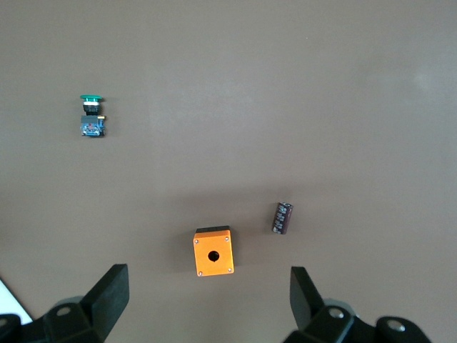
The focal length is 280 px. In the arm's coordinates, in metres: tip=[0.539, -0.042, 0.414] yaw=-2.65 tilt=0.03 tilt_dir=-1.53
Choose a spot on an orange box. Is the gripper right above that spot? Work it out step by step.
Orange box: pixel (211, 241)
Going straight down, the gripper lands at: (220, 183)
Offset right in the image ≈ -0.018 m
Offset up in the image ≈ -0.104 m
Image right, in the arm's axes = (cos(yaw), sin(yaw)) = (cos(-2.65), sin(-2.65)) = (-0.882, -0.472)
Image up, in the arm's axes = (-sin(yaw), cos(yaw)) = (0.472, -0.882)
Move = offset right × image right + offset up × image up = -0.018 × (-0.882, -0.472) + (-0.104) × (0.472, -0.882) = (-0.033, 0.100) m
Goal = tip + move = (0.539, -0.042) + (-0.033, 0.100) = (0.506, 0.058) m
Distance to move = √((-0.033)² + 0.100²) = 0.105 m
Lined up (within 0.02 m)? 0.105 ≥ 0.02, so no
